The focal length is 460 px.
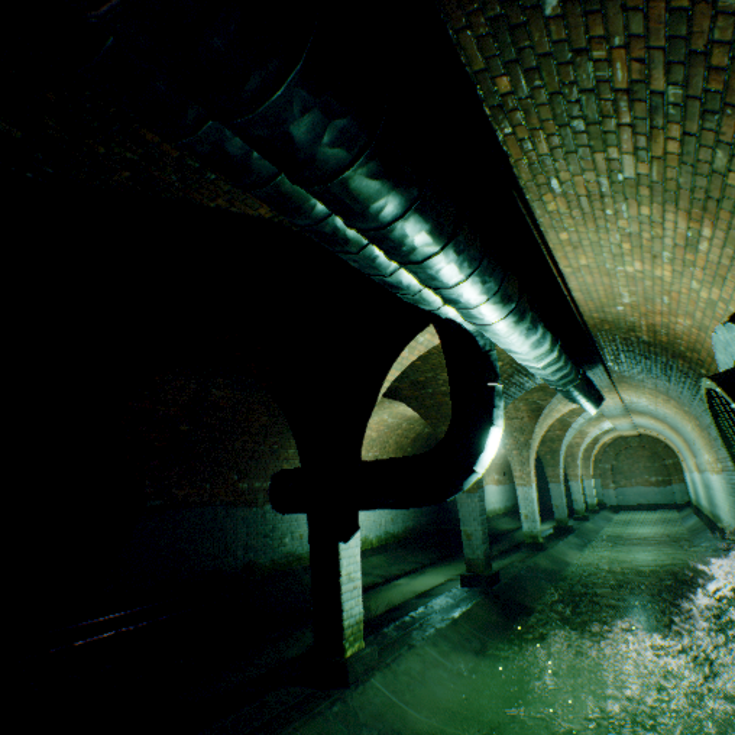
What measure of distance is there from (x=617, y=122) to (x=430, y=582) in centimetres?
1189

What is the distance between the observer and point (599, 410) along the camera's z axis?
16.5 m

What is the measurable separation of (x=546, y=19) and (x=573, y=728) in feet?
19.6

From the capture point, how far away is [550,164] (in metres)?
3.56

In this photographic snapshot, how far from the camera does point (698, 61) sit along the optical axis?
222 cm

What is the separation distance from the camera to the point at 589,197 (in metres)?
3.87

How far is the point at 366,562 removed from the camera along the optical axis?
45.5 ft

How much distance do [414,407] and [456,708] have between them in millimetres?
5803

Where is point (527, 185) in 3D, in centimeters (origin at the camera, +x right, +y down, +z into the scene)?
(134, -151, 389)

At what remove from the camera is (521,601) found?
8.71 m

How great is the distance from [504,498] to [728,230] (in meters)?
27.1

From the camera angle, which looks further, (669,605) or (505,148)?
(669,605)

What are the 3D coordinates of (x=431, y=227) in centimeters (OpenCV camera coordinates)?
(38, -82, 275)

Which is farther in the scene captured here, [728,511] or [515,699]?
[728,511]

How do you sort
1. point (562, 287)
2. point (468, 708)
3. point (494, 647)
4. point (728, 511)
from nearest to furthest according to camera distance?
point (468, 708) < point (562, 287) < point (494, 647) < point (728, 511)

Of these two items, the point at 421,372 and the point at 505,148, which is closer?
the point at 505,148

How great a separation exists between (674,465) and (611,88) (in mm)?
31747

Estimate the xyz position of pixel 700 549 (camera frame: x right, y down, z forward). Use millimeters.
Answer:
(9577, 5209, 13167)

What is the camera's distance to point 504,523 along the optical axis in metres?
25.5

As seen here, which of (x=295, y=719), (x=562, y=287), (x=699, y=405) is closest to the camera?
(x=295, y=719)

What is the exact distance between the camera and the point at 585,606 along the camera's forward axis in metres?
8.97

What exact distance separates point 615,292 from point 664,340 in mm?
1860

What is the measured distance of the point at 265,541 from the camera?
433 inches
